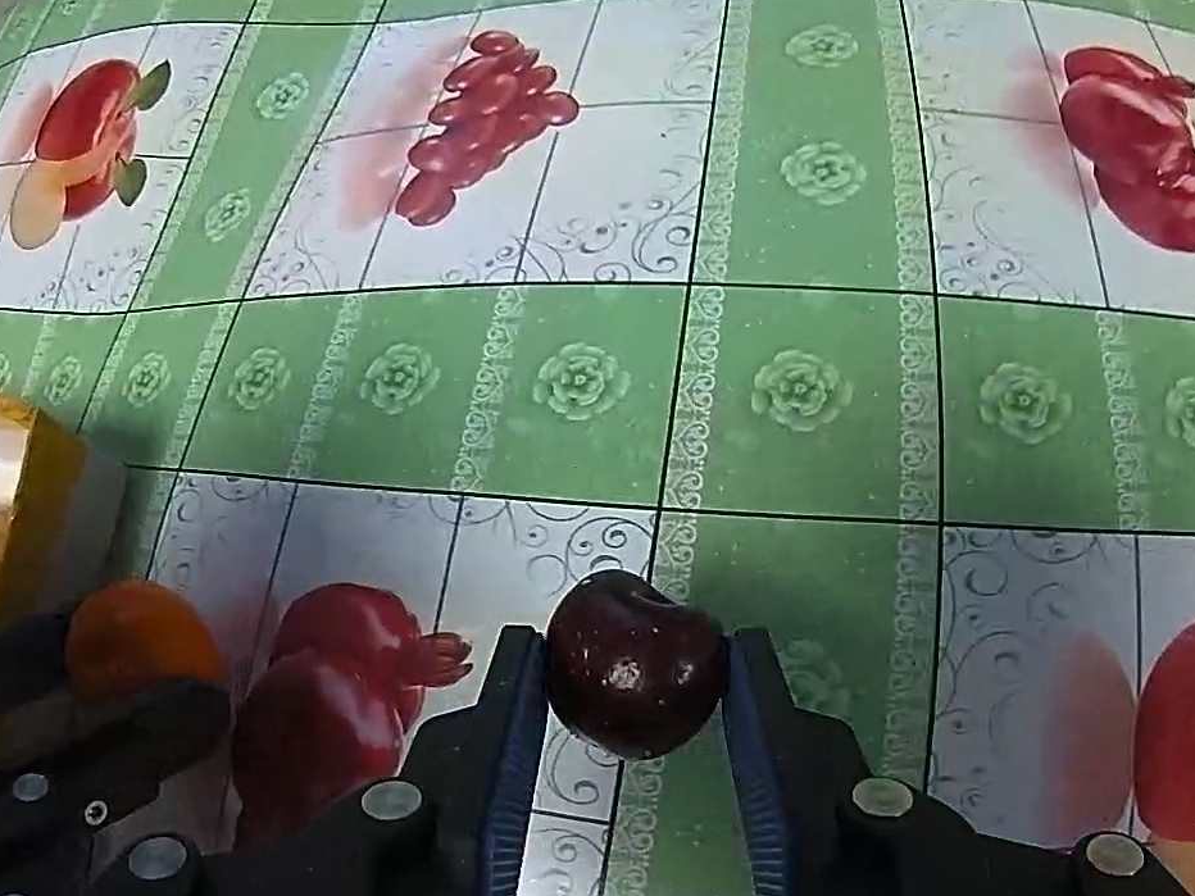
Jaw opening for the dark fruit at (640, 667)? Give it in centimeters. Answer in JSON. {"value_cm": 2.7}
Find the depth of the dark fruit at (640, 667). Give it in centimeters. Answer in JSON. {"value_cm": 10.9}
